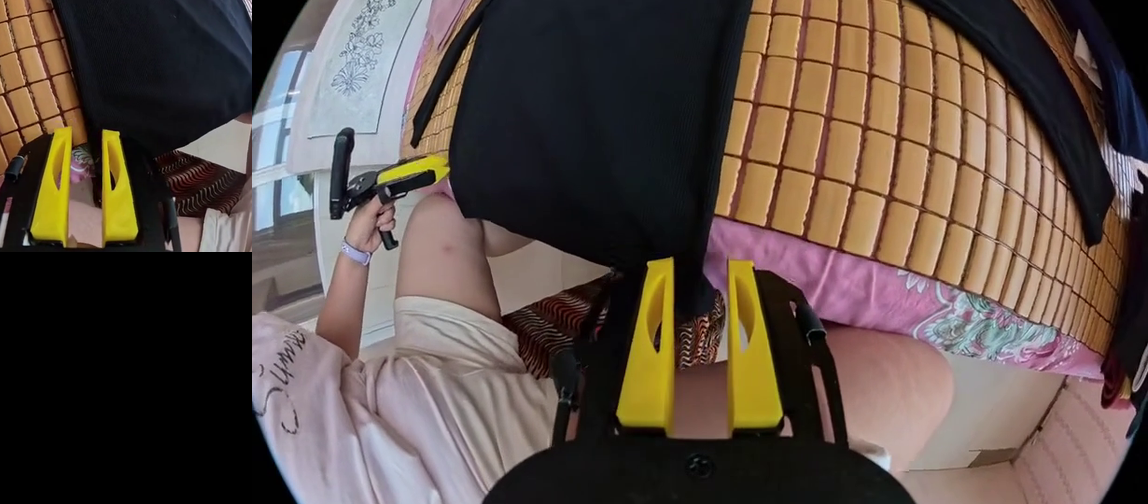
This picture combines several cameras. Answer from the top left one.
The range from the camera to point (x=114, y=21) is 18.9 cm.
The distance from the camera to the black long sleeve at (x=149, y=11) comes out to 20.8 cm.
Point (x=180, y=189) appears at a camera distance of 43.8 cm.
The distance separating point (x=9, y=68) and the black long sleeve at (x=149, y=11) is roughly 19.0 cm.
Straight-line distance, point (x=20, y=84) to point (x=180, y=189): 43.2 cm.
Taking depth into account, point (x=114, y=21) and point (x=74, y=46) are 6.1 cm apart.
